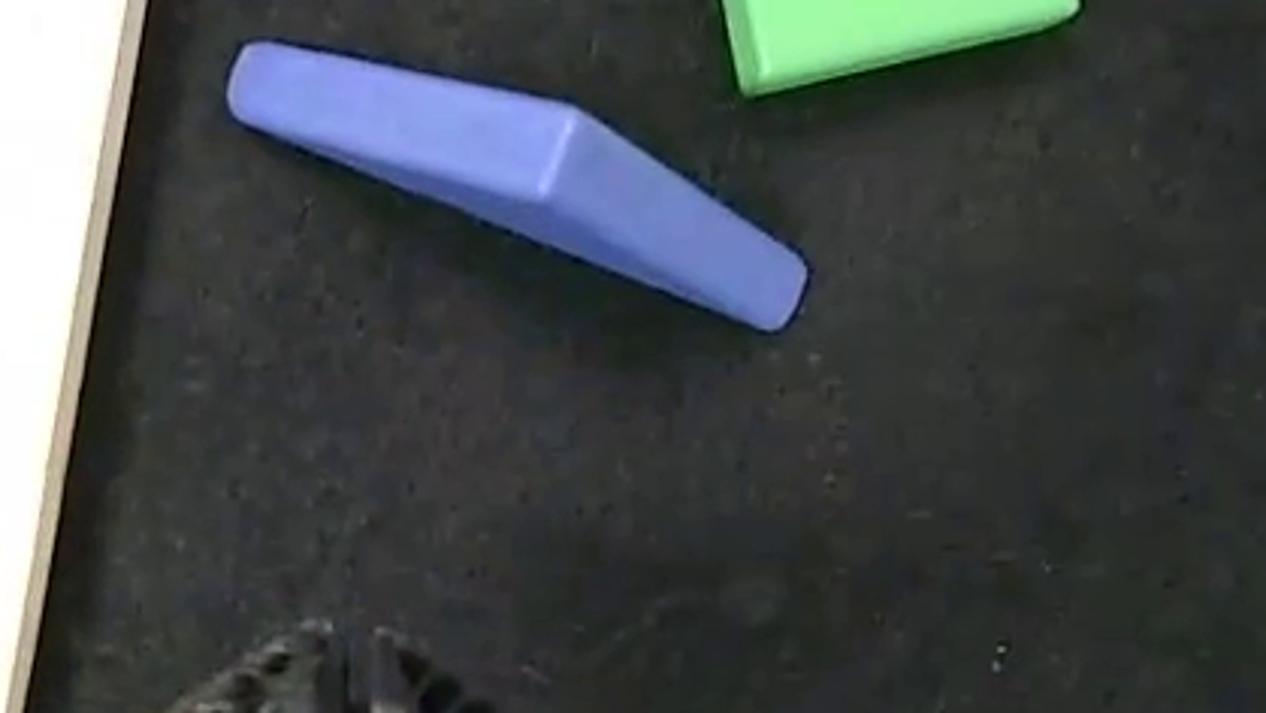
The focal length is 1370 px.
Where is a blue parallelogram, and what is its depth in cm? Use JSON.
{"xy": [512, 179], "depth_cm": 13.0}
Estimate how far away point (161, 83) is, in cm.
15.2
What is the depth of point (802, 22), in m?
0.146
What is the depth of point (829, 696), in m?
0.164
